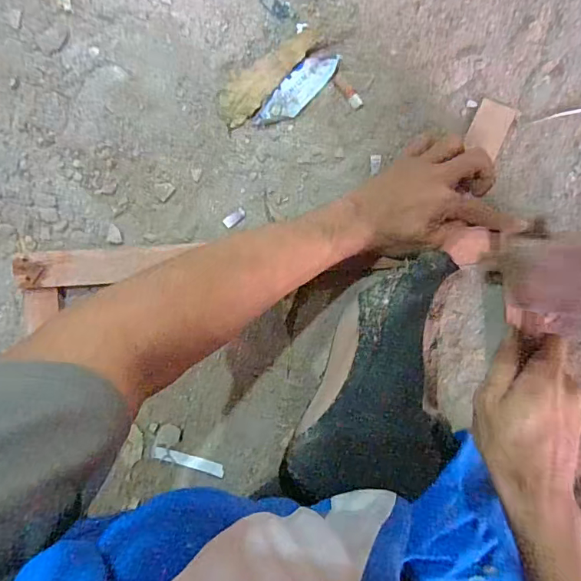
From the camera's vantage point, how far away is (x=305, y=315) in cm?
48.1

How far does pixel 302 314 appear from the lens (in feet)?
1.58

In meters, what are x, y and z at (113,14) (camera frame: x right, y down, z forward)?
(-0.184, -0.289, 0.481)

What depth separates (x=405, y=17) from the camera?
45.3 cm

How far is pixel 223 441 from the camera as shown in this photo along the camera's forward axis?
502mm

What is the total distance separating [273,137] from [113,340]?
0.30 meters

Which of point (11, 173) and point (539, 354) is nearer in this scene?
point (539, 354)

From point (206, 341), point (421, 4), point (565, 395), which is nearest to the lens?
point (206, 341)

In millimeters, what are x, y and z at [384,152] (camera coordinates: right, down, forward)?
(96, -142, 465)

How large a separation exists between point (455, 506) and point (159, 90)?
48.5cm

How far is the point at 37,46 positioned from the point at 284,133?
278 millimetres

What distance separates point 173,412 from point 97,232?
8.23 inches

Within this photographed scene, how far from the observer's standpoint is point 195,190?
19.10 inches

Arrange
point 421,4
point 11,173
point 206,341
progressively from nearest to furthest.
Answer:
point 206,341
point 421,4
point 11,173

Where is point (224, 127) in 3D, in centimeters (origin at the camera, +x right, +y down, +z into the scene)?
(-6.8, -16.9, 47.7)

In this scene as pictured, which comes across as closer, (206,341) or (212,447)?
(206,341)

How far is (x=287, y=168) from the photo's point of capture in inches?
18.76

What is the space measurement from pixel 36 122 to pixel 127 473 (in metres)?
0.39

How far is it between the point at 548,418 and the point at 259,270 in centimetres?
23.4

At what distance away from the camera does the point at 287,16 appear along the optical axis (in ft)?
1.52

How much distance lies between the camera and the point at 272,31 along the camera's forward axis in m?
0.47

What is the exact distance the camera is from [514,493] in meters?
0.33

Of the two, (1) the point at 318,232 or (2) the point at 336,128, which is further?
(2) the point at 336,128
